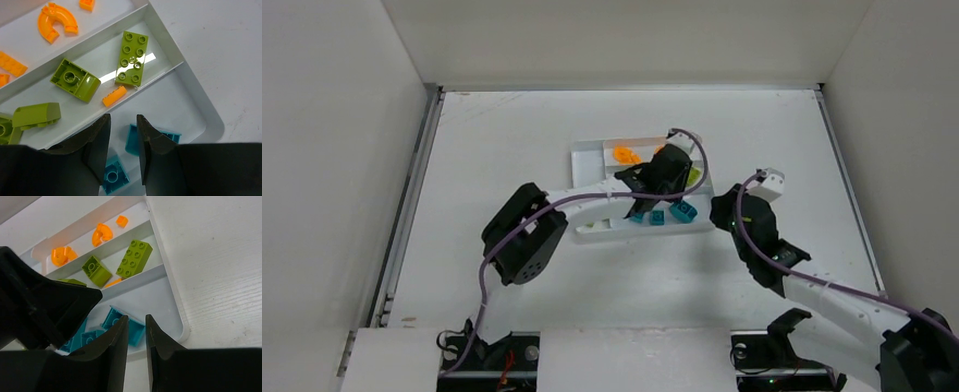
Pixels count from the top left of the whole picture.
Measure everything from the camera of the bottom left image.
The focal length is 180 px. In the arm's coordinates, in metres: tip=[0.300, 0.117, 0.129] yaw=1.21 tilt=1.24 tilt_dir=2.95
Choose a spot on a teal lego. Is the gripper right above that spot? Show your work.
Teal lego: pixel (111, 317)
Going straight down, the gripper lands at: (174, 333)
Offset right in the picture ≈ -0.074 m
Offset up in the picture ≈ 0.021 m
Picture right, in the arm's axes = (cos(yaw), sin(yaw)) = (cos(1.21), sin(1.21)) = (0.353, 0.936)
Picture up, in the arm's axes = (-sin(yaw), cos(yaw)) = (-0.936, 0.353)
Move = offset right * picture right + offset up * picture up = -0.074 * (0.353, 0.936) + 0.021 * (-0.936, 0.353) = (-0.046, -0.062) m
Goal = tip + move = (0.300, 0.117) + (-0.046, -0.062) = (0.254, 0.055) m
Length of the move = sqrt((-0.046)^2 + (-0.062)^2) = 0.077 m
Lined up (within 0.02 m)? 0.077 >= 0.02, so no
